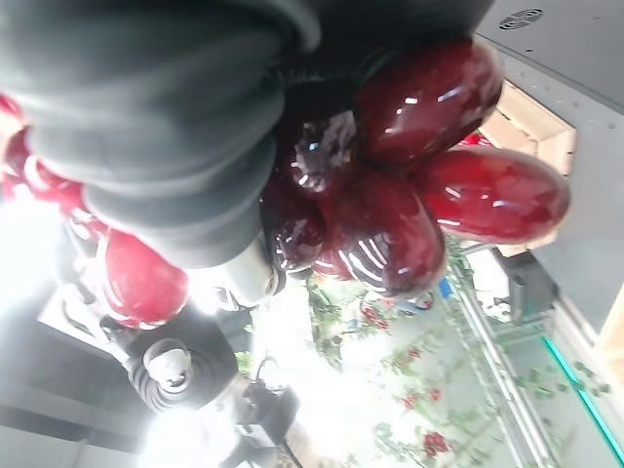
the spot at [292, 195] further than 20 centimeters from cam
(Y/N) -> N
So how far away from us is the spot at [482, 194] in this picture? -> 7.9 centimeters
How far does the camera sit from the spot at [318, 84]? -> 7.7 centimeters
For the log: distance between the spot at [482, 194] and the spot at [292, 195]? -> 4.8 centimeters
